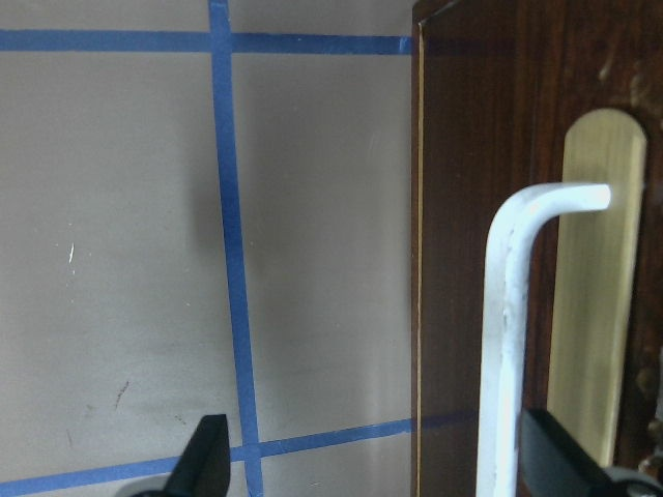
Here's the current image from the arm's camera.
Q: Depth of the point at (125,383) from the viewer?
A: Roughly 289 mm from the viewpoint.
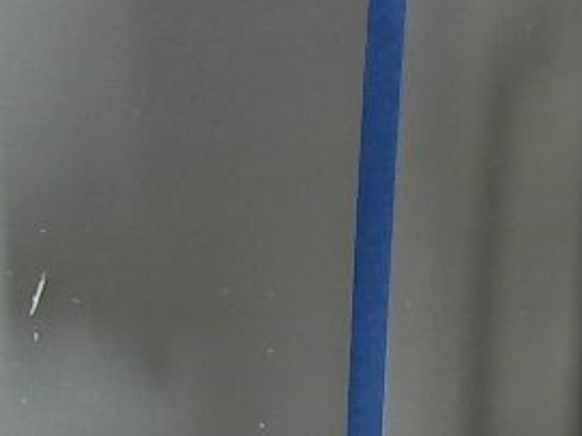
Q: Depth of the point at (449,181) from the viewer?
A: Roughly 271 mm from the viewpoint.
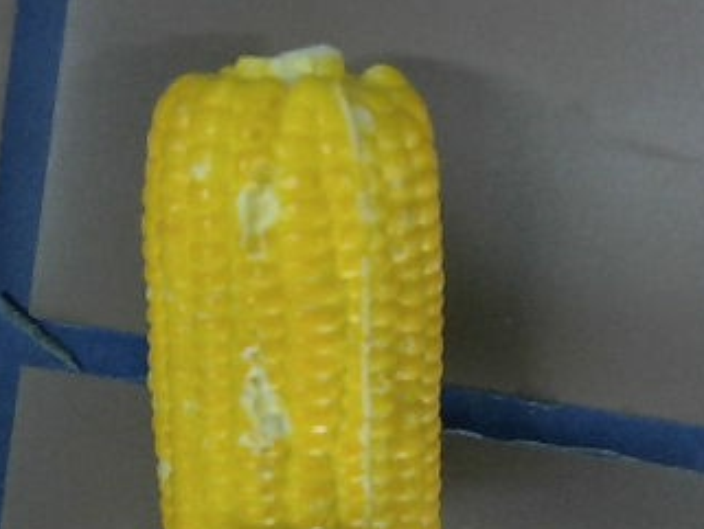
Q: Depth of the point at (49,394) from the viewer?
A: Roughly 211 mm from the viewpoint.
